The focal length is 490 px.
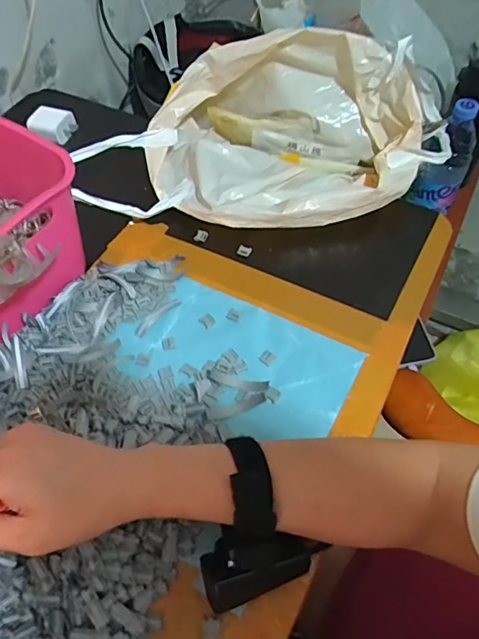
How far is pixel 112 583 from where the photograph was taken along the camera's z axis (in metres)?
0.34

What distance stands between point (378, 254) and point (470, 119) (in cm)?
36.3

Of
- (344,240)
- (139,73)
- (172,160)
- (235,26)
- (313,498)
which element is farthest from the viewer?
(235,26)

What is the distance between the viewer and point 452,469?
33.1cm

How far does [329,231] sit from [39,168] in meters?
0.30

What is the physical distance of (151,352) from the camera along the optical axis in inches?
18.50

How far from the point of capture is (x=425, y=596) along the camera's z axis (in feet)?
1.44

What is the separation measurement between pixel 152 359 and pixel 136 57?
0.64 meters

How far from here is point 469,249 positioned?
131.4cm

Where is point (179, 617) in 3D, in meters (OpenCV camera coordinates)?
(-0.042, 0.207, 0.344)

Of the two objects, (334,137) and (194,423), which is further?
(334,137)

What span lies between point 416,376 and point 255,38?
41.9 cm

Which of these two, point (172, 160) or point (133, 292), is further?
point (172, 160)

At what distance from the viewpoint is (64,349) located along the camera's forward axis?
0.46 m

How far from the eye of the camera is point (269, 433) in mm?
418

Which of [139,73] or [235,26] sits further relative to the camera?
[235,26]

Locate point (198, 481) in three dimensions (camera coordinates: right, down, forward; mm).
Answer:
(-26, 102, 311)

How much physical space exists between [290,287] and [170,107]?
0.28 m

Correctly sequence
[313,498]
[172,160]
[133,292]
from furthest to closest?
[172,160] > [133,292] > [313,498]

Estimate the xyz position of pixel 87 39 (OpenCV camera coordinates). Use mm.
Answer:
(-238, -439, 776)

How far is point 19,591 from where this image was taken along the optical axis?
33.9cm

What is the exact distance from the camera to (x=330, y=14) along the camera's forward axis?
790 millimetres

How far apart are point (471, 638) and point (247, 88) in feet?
2.09
